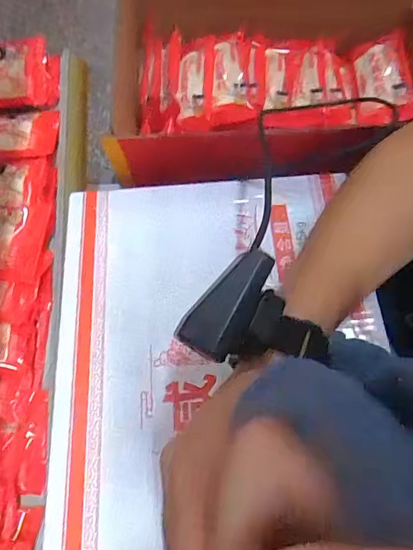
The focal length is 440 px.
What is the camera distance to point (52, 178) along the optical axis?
1.519 feet

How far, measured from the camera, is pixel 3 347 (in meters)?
0.41

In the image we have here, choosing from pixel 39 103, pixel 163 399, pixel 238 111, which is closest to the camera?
pixel 163 399

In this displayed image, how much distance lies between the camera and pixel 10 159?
1.522ft

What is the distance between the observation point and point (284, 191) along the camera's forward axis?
1.388 ft

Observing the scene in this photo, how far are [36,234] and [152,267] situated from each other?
12.7cm

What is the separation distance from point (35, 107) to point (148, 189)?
205 mm

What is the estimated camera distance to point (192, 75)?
643 mm

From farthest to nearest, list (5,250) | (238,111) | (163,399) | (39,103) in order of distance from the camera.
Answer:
(238,111)
(39,103)
(5,250)
(163,399)

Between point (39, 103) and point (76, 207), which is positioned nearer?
point (76, 207)

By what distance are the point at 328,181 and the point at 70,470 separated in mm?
343

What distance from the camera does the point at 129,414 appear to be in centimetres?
36.0

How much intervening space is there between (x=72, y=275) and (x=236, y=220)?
17.0cm

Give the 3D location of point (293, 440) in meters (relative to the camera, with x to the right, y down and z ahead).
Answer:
(0.023, 0.044, 0.124)

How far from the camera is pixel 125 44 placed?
28.64 inches

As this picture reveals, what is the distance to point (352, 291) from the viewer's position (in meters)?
0.30

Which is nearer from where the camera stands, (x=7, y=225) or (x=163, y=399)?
(x=163, y=399)

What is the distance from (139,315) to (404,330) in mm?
243

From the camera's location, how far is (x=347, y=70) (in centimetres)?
66.3

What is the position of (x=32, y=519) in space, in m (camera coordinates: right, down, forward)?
(-0.146, 0.202, 0.391)

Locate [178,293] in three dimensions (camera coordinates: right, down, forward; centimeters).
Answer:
(-2.5, 1.6, 40.0)

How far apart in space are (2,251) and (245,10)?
1.658ft

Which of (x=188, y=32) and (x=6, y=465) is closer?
(x=6, y=465)
